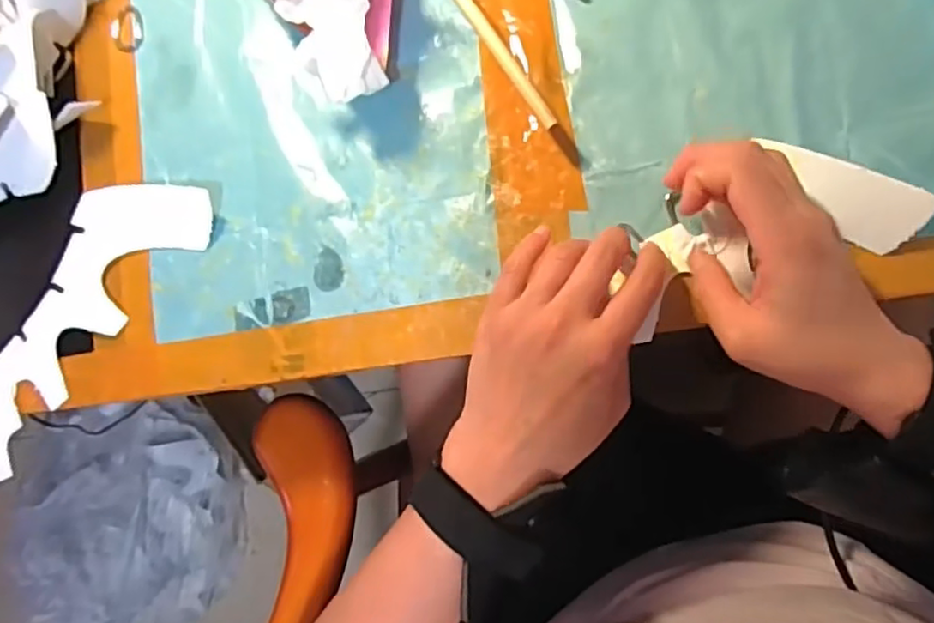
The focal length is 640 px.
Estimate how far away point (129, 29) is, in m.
0.41
